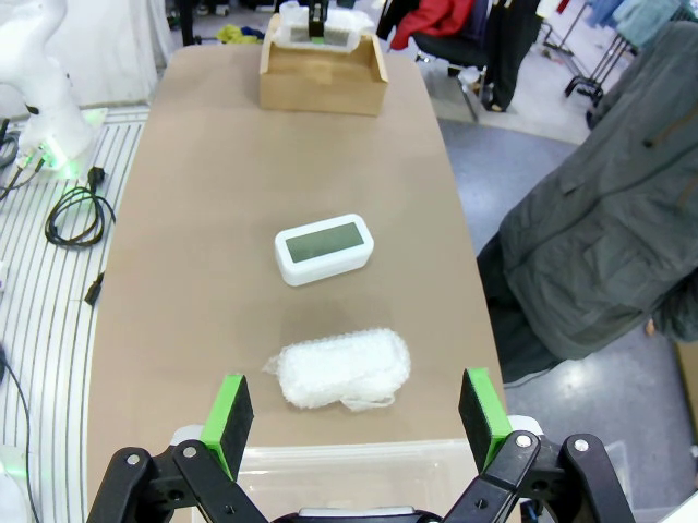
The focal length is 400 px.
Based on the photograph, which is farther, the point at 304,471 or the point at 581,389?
the point at 581,389

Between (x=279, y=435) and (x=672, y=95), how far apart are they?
0.704m

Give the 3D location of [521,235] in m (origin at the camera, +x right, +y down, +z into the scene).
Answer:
(0.337, -0.065, 0.728)

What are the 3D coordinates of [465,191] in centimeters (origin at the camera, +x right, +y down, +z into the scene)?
(58.7, -39.6, 193.9)

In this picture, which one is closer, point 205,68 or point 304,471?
point 304,471

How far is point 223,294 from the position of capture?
21.50 inches

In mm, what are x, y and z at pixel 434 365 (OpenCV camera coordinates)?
(122, 139, 550)

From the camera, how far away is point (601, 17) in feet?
7.229

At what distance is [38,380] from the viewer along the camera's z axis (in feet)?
1.767

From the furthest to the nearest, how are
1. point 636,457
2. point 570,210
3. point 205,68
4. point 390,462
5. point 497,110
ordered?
point 497,110, point 636,457, point 205,68, point 570,210, point 390,462

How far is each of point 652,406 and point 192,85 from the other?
2.292 m

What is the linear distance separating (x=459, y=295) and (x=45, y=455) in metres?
0.766

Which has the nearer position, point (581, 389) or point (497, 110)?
point (581, 389)

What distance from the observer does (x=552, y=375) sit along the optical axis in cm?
150.4

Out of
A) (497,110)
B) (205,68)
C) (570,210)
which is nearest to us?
(570,210)

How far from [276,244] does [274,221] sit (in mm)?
83

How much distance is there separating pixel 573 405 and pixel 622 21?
277.9 cm

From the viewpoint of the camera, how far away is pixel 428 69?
2422 millimetres

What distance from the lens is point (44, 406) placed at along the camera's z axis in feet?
1.707

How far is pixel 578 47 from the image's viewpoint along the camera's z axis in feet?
10.310

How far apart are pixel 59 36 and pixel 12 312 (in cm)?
79.2

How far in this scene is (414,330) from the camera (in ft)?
1.872

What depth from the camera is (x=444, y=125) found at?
2158 millimetres
